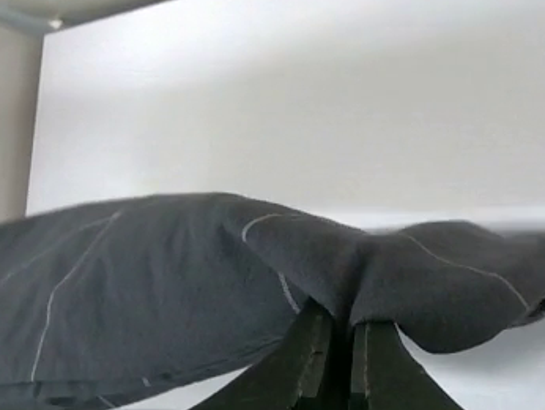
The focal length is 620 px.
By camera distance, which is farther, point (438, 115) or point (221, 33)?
point (221, 33)

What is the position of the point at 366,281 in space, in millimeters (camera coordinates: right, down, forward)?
(21, 17, 136)

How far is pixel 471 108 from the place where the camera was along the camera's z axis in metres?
0.503

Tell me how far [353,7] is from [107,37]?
374mm

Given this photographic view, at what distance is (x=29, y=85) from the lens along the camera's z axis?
37.34 inches

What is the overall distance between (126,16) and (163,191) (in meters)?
0.243

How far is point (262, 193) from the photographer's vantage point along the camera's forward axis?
0.637 metres

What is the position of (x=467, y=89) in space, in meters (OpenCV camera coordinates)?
(0.164, -0.098, 0.508)

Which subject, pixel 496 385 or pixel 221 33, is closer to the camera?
pixel 496 385

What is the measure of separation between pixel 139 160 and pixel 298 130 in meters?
0.235

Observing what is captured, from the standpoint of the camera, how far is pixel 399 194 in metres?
0.536

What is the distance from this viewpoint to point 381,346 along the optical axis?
102 millimetres

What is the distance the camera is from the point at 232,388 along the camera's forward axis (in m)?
0.088

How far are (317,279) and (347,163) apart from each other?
44.4 centimetres

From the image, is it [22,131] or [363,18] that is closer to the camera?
[363,18]

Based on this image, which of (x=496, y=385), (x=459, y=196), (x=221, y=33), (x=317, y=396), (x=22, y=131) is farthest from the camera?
(x=22, y=131)

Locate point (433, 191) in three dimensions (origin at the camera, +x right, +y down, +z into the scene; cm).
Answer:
(13.7, -1.2, 51.5)

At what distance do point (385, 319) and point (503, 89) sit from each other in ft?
1.378

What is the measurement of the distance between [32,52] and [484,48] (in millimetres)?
687

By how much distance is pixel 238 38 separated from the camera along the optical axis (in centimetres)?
68.5

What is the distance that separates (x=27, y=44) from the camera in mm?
945

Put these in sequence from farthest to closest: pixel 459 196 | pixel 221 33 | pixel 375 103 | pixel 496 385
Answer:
pixel 221 33
pixel 375 103
pixel 459 196
pixel 496 385

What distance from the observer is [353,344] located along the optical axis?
106mm
